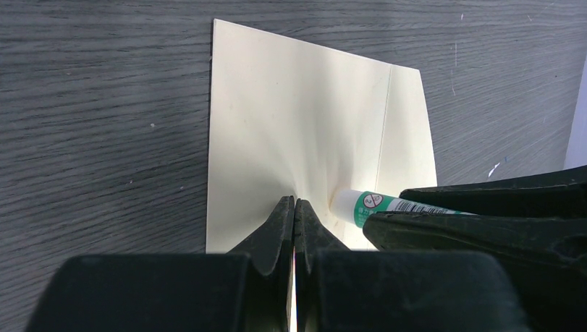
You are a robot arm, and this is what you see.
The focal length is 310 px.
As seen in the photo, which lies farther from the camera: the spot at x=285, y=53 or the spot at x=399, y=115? spot at x=399, y=115
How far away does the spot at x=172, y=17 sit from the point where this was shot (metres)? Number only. 0.106
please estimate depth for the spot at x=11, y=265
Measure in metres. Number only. 0.093
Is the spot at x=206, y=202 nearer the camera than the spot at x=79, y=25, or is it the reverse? spot at x=79, y=25
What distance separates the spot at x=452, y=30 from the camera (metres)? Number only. 0.214
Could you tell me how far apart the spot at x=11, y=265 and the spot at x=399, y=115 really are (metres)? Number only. 0.192
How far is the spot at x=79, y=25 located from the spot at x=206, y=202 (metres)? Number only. 0.072
